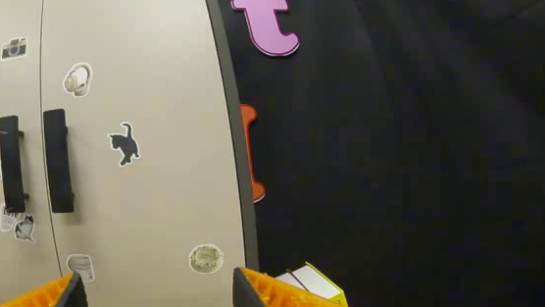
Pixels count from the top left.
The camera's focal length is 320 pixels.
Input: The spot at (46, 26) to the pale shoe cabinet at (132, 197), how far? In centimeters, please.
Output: approximately 32.0 cm
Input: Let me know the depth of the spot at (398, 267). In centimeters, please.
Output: approximately 92.9 cm
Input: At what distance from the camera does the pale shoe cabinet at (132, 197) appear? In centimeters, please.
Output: approximately 35.9 cm
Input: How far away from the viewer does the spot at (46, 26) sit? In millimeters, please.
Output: approximately 339 mm
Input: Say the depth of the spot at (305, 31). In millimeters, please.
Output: approximately 873 mm
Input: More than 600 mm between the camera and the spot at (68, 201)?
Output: no
